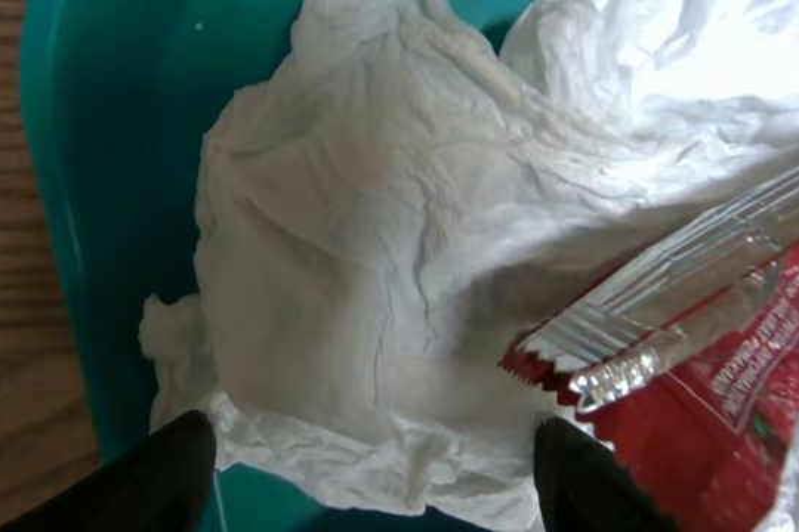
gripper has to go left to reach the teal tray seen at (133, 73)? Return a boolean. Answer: true
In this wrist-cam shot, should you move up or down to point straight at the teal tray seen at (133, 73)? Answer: up
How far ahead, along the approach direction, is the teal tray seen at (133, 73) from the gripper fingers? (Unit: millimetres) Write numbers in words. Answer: twenty-two millimetres
